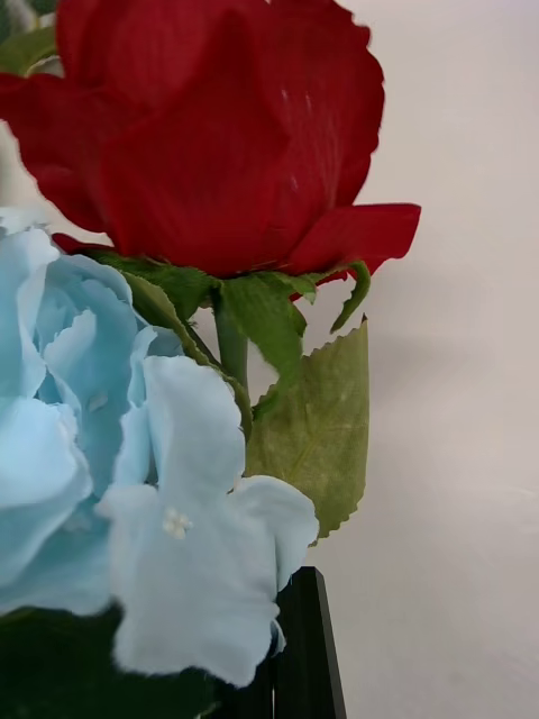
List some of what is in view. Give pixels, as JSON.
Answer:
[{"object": "blue flower", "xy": [112, 449]}]

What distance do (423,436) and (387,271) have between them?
6.7 centimetres

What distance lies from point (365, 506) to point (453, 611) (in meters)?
0.055

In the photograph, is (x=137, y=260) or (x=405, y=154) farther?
(x=405, y=154)

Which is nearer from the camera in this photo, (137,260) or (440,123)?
(137,260)

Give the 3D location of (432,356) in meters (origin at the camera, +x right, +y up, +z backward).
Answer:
(0.067, 0.002, -0.176)

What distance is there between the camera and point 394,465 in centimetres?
17.4

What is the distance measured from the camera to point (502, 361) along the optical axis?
176 mm

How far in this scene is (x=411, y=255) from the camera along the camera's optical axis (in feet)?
0.581

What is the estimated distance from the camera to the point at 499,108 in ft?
0.589

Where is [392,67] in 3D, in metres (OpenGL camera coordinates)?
(0.053, 0.120, -0.179)

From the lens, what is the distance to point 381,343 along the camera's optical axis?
17.6 centimetres

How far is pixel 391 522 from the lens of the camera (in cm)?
17.4

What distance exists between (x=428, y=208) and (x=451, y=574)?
0.482ft

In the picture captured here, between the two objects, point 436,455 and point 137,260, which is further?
point 436,455

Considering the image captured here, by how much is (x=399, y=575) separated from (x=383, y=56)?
21.0cm

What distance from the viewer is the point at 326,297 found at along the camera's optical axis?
178mm

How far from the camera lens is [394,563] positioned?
6.82 inches
